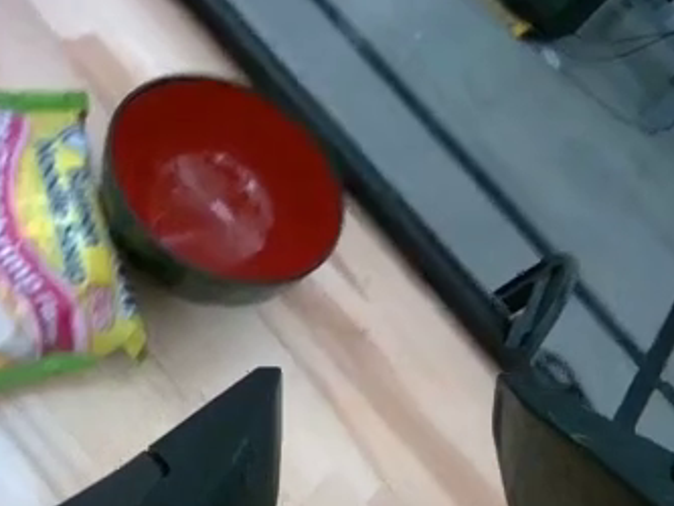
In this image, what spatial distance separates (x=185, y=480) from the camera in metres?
0.067

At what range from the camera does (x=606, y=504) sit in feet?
0.229

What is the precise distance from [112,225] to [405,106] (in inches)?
74.35

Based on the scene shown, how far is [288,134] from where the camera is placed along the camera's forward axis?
1.124 feet

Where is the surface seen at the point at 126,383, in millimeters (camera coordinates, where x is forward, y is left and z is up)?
(300, 97, -60)

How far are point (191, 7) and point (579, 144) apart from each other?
2.310m

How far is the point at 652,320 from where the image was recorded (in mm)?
2175

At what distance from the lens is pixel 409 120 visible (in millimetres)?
2061

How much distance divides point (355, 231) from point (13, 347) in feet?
0.742

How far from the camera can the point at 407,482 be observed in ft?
1.147

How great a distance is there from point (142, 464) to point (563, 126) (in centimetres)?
264.5

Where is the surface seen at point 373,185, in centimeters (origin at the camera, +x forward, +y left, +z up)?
(43.2, -2.3, 4.4)

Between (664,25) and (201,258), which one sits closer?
(201,258)

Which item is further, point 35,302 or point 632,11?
point 632,11

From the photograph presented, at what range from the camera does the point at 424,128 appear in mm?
2078

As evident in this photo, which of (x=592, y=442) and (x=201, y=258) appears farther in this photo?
(x=201, y=258)

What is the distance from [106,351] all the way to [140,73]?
0.632 feet

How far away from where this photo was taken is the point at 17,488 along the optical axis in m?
0.256

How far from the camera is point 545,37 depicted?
108.19 inches

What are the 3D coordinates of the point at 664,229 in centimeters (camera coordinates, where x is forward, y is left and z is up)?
(252.1, -124.8, 8.7)

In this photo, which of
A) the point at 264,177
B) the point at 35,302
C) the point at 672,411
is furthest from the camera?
the point at 672,411

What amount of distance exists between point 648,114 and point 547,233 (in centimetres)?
122.7

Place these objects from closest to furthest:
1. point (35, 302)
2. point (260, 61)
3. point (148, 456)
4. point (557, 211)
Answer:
point (148, 456), point (35, 302), point (260, 61), point (557, 211)
